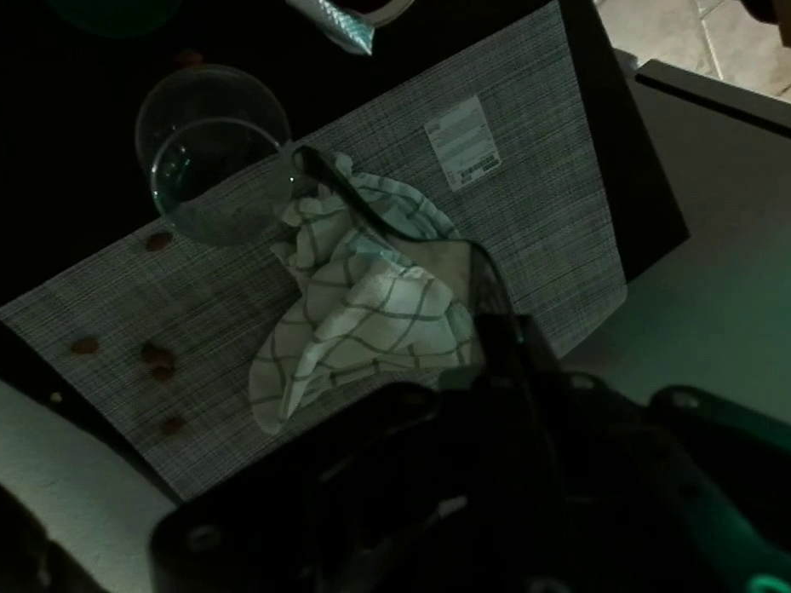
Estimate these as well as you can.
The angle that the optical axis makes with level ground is 55°.
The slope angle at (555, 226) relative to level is 0°.
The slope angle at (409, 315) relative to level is 18°.
